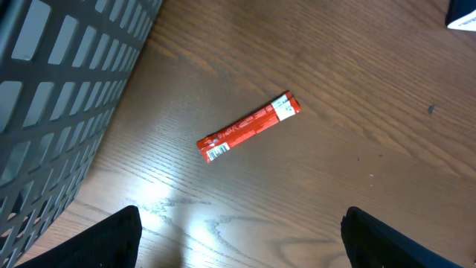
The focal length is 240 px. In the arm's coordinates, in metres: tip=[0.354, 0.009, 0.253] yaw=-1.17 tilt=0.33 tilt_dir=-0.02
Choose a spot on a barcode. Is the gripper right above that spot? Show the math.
Barcode: at (222, 148)
Spot straight below the gripper: (213, 128)
Gap right in the image: about 0.012 m
Gap up in the image: about -0.029 m
Image right, in the arm's axes = (cos(yaw), sin(yaw)) = (cos(-1.17), sin(-1.17)) = (0.390, -0.921)
Image up, in the arm's axes = (-sin(yaw), cos(yaw)) = (0.921, 0.390)
Move = gap right * image right + gap up * image up = 0.012 * (0.390, -0.921) + (-0.029) * (0.921, 0.390) = (-0.022, -0.022) m
Target = tip + move = (0.354, 0.009) + (-0.022, -0.022) = (0.332, -0.013) m
Distance to move = sqrt((-0.022)^2 + (-0.022)^2) = 0.031 m
Lined up (within 0.02 m)? 0.031 >= 0.02, so no
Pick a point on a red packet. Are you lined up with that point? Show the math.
Red packet: at (283, 107)
Spot straight below the gripper: (213, 128)
Gap right in the image: about 0.102 m
Gap up in the image: about 0.032 m
Image right, in the arm's axes = (cos(yaw), sin(yaw)) = (cos(-1.17), sin(-1.17)) = (0.390, -0.921)
Image up, in the arm's axes = (-sin(yaw), cos(yaw)) = (0.921, 0.390)
Move = gap right * image right + gap up * image up = 0.102 * (0.390, -0.921) + 0.032 * (0.921, 0.390) = (0.069, -0.081) m
Target = tip + move = (0.354, 0.009) + (0.069, -0.081) = (0.423, -0.072) m
Distance to move = sqrt(0.069^2 + (-0.081)^2) = 0.106 m
Lined up (within 0.02 m)? 0.106 >= 0.02, so no
